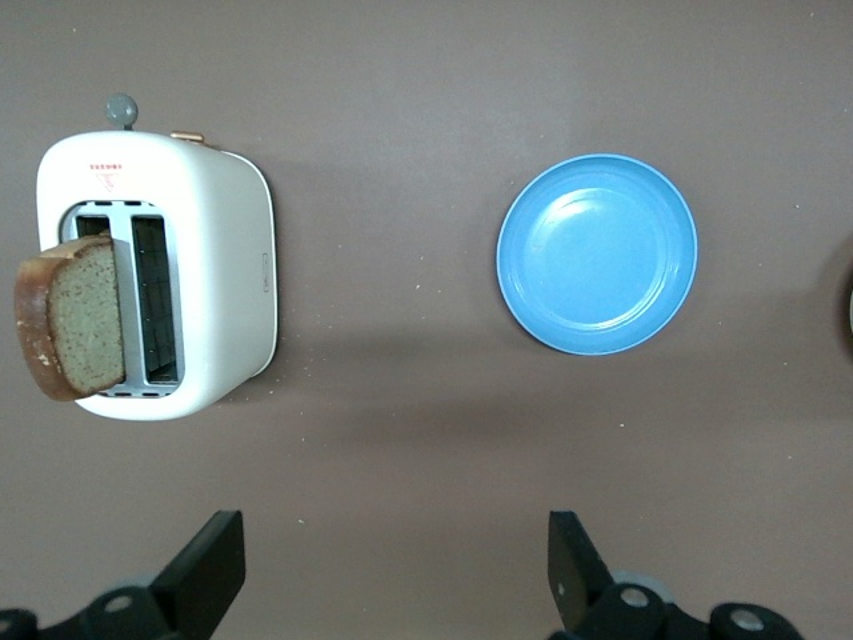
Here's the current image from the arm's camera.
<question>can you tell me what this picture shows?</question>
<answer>a white toaster with a slice of bread sticking out of one slot and a round blue plate to its right, with two black gripper fingers at the bottom of the view.</answer>
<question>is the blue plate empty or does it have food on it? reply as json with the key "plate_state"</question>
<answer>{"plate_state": "empty"}</answer>
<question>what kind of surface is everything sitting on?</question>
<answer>a plain grey-brown flat surface</answer>
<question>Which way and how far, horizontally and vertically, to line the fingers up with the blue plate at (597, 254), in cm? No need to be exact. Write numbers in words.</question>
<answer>Eighteen centimetres to the right / ten centimetres up.</answer>
